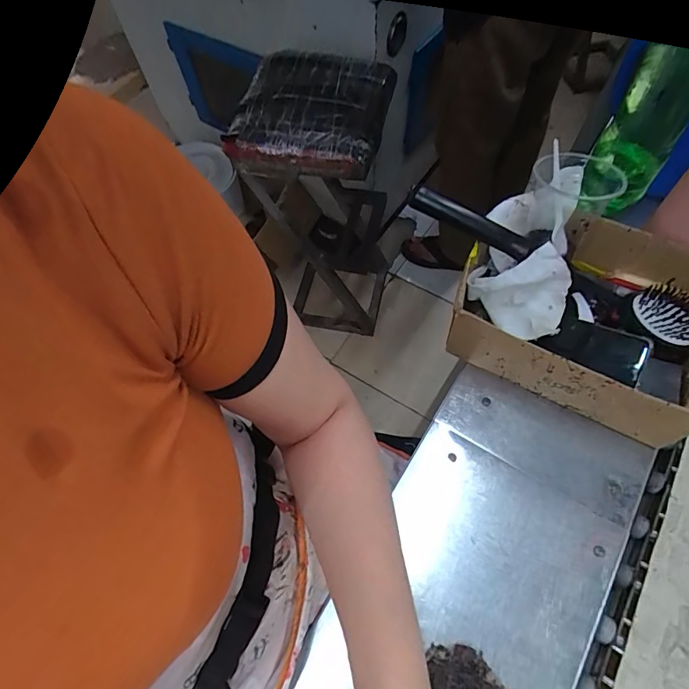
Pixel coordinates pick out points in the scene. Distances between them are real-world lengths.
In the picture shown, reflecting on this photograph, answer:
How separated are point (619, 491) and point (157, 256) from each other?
20.33 inches

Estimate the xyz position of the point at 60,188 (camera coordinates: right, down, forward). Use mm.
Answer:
(-93, -51, 142)

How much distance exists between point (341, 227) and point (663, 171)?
91.2cm

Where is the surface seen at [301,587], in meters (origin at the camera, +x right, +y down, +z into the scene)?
(-0.037, 0.208, 0.373)

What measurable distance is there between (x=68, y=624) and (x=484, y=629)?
0.395 meters

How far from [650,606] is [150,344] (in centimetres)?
54.6

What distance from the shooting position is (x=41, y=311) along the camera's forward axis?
5.81 inches

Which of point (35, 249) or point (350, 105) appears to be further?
point (350, 105)

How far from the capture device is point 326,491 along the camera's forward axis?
0.292 meters

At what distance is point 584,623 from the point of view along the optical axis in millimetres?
421

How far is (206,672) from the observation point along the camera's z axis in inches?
11.86

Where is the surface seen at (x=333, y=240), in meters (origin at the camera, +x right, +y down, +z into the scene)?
(-0.037, -0.341, 1.429)

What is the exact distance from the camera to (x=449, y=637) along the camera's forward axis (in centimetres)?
42.5

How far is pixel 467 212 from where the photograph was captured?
0.498m

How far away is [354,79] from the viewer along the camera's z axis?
2.952 ft

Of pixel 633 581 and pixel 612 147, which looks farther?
pixel 612 147

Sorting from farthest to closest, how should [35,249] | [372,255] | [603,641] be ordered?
1. [372,255]
2. [603,641]
3. [35,249]

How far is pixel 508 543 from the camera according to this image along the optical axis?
0.456 m

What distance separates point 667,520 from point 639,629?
0.387 feet

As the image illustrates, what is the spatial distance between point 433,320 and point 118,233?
1.374 m

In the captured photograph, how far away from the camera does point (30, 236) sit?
0.144m

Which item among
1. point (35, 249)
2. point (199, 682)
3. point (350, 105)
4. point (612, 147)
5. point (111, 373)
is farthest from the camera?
point (350, 105)

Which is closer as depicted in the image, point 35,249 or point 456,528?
point 35,249
